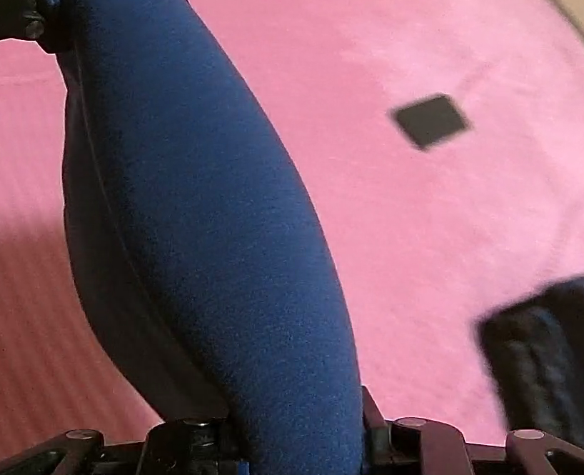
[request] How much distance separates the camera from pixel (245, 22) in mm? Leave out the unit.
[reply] 751
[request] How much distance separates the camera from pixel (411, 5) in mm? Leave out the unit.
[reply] 1036
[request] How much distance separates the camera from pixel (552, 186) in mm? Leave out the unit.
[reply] 928
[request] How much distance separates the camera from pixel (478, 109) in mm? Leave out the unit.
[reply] 930
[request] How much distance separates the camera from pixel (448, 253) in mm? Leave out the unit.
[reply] 698
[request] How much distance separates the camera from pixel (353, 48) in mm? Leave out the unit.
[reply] 842
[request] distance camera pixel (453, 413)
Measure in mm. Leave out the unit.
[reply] 575
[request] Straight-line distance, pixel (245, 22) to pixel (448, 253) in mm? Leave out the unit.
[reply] 442
